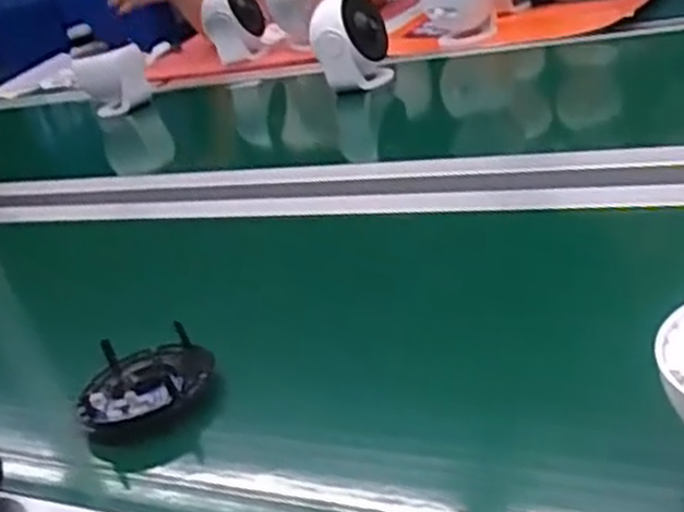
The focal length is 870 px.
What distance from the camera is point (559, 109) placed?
1464mm

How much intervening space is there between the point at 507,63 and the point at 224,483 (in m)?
0.969

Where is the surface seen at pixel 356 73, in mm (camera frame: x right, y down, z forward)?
(20, -251, 1202)

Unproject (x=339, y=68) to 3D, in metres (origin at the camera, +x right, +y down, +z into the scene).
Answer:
(-0.002, -0.258, 1.198)

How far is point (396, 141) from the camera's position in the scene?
4.194 ft

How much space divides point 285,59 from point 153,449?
106.2 cm

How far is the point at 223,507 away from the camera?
0.521 m

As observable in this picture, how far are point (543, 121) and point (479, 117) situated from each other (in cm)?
18.8

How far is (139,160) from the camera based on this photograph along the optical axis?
1.508m

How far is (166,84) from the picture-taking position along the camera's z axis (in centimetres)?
150.8

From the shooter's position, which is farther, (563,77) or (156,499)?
(563,77)

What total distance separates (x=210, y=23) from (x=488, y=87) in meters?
0.483

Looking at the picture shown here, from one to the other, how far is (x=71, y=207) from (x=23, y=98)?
2.640ft

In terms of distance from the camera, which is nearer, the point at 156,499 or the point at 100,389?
the point at 156,499

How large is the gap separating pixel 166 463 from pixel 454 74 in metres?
0.890

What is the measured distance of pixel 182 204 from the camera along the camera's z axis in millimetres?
1318

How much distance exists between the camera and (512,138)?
1.380m

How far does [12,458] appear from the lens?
2.039 feet

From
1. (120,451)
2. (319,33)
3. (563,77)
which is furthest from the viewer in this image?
(563,77)

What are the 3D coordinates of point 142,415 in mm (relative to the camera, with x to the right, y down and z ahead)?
(-135, 109, 599)

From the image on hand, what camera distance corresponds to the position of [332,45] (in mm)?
1186

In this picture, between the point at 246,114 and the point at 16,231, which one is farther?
the point at 246,114

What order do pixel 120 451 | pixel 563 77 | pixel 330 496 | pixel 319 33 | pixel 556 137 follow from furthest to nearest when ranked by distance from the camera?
pixel 556 137, pixel 563 77, pixel 319 33, pixel 120 451, pixel 330 496
